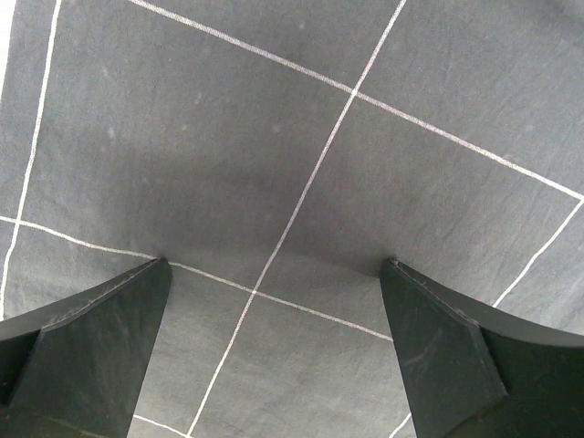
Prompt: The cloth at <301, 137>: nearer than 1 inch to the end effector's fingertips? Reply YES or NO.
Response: NO

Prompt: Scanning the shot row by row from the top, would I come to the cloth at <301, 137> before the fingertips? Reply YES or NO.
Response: YES

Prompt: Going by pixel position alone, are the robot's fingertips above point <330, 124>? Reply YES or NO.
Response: NO

